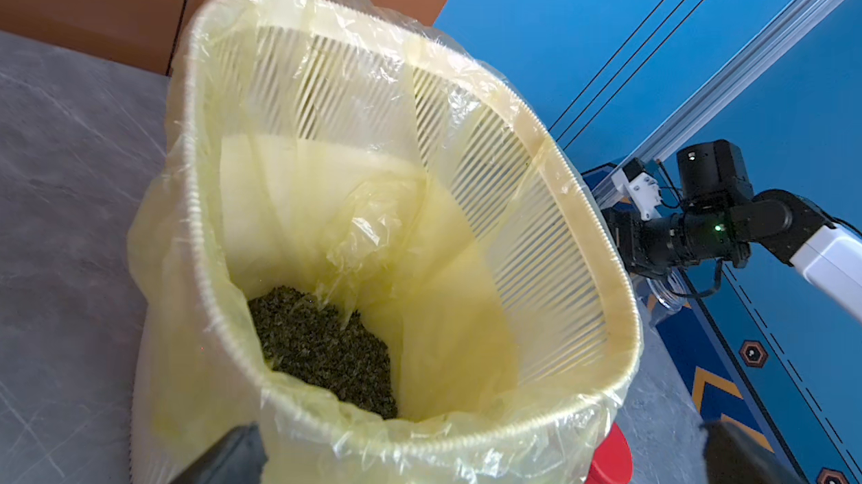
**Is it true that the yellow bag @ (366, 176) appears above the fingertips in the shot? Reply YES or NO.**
YES.

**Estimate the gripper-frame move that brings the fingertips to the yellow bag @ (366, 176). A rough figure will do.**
10 centimeters to the left, 8 centimeters down, 28 centimeters forward.

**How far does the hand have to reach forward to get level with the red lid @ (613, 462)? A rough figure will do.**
20 centimeters.

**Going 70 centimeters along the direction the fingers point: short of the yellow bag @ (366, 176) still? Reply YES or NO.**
NO.

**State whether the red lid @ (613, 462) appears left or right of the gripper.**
Right.

